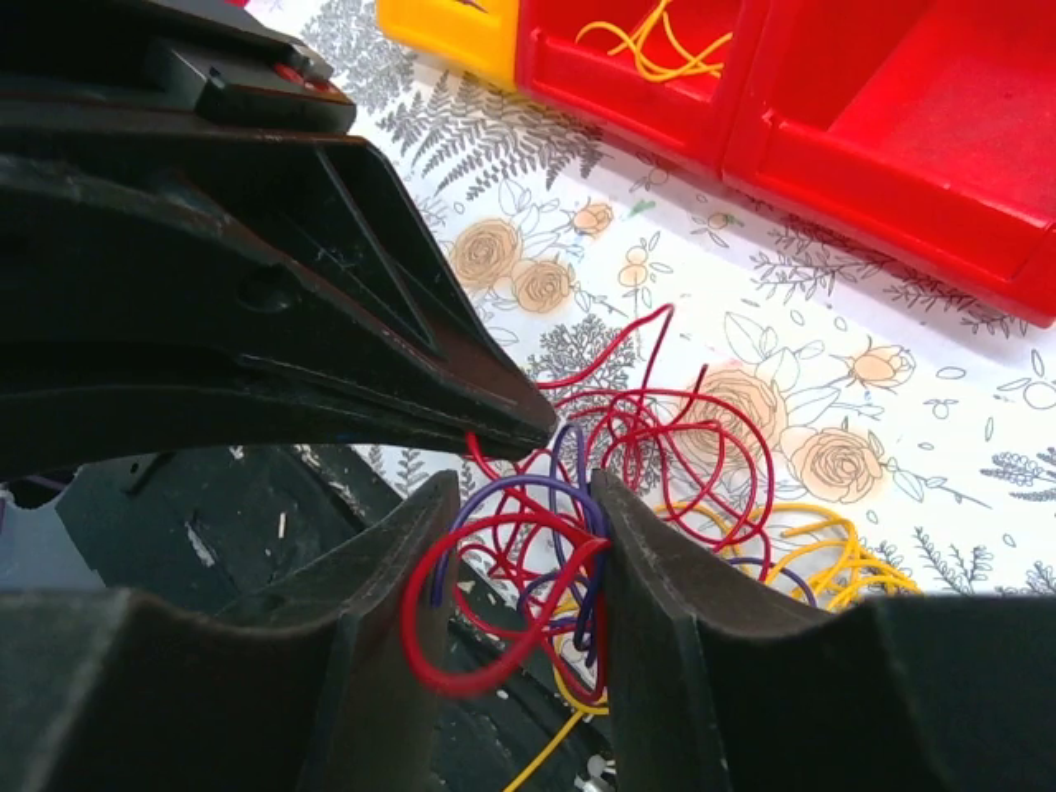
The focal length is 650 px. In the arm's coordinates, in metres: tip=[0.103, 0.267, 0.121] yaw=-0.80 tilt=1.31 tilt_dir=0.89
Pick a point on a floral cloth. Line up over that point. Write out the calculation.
Floral cloth: at (900, 400)
Where the gripper would land: (644, 561)
Error right in the image ≈ 0.094 m
Error up in the image ≈ 0.048 m
Image right, in the arm's axes = (cos(yaw), sin(yaw)) = (cos(-0.80), sin(-0.80)) = (0.697, -0.717)
Image up, in the arm's axes = (-sin(yaw), cos(yaw)) = (0.717, 0.697)
Move = error right * image right + error up * image up = 0.094 * (0.697, -0.717) + 0.048 * (0.717, 0.697) = (0.100, -0.034) m
Goal = tip + move = (0.103, 0.267) + (0.100, -0.034) = (0.203, 0.233) m
Length of the move = sqrt(0.100^2 + (-0.034)^2) = 0.106 m
Lined up before the move (within 0.02 m)? 0.106 >= 0.02, so no
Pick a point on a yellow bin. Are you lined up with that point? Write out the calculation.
Yellow bin: at (471, 33)
Where the gripper would land: (644, 561)
Error right in the image ≈ -0.055 m
Error up in the image ≈ 0.253 m
Image right, in the arm's axes = (cos(yaw), sin(yaw)) = (cos(-0.80), sin(-0.80)) = (0.697, -0.717)
Image up, in the arm's axes = (-sin(yaw), cos(yaw)) = (0.717, 0.697)
Move = error right * image right + error up * image up = -0.055 * (0.697, -0.717) + 0.253 * (0.717, 0.697) = (0.143, 0.216) m
Goal = tip + move = (0.103, 0.267) + (0.143, 0.216) = (0.246, 0.483) m
Length of the move = sqrt(0.143^2 + 0.216^2) = 0.259 m
Lined up (within 0.02 m)? 0.259 >= 0.02, so no
